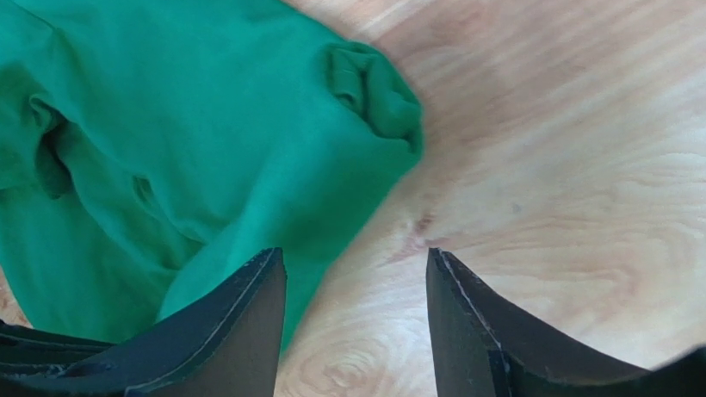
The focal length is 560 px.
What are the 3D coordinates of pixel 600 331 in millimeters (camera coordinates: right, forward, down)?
(76, 169, 41)

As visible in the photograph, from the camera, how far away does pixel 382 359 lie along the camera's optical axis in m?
0.21

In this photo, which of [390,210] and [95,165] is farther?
[95,165]

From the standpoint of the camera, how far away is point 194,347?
0.09 meters

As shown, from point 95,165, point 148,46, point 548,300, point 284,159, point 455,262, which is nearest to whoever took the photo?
point 455,262

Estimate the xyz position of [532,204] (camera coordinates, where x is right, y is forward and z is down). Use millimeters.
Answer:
(57, 176, 2)

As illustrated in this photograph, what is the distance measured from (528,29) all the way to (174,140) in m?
0.15

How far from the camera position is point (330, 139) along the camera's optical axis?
0.19 metres

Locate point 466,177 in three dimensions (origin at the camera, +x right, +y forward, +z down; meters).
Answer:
(0.038, 0.187, -0.007)

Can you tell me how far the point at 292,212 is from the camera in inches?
7.77

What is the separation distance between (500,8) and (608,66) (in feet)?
0.12

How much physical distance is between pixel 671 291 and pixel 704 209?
0.03 m

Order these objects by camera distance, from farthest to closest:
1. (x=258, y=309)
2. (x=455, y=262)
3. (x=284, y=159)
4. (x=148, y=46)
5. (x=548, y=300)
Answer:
(x=148, y=46), (x=284, y=159), (x=548, y=300), (x=455, y=262), (x=258, y=309)

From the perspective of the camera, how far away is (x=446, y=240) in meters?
0.19

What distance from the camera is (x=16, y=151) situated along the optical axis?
0.27m

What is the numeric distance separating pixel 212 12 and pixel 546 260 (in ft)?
0.51

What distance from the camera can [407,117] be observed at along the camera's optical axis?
0.611 ft

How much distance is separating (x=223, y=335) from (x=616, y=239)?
12.5 cm

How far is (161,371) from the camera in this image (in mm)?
73

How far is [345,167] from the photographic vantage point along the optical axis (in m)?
0.19

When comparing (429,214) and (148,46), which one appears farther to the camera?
(148,46)

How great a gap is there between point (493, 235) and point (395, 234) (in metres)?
0.04

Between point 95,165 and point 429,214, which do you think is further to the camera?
point 95,165
